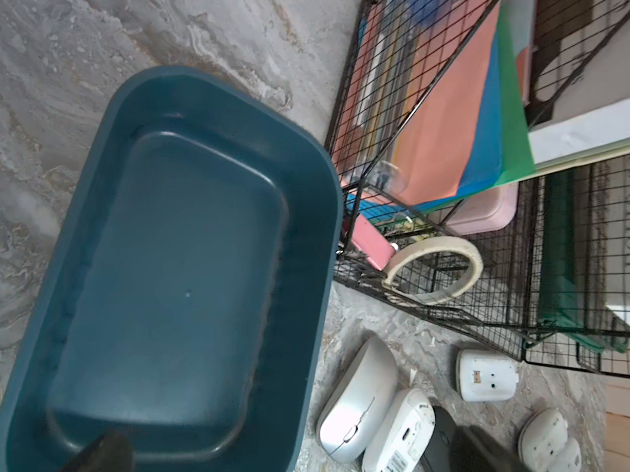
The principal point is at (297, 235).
Q: What are the coordinates, in centimeters, of the tape roll in a camera-centered frame with axes x right, y down, z forward?
A: (13.5, -0.3, 29.4)
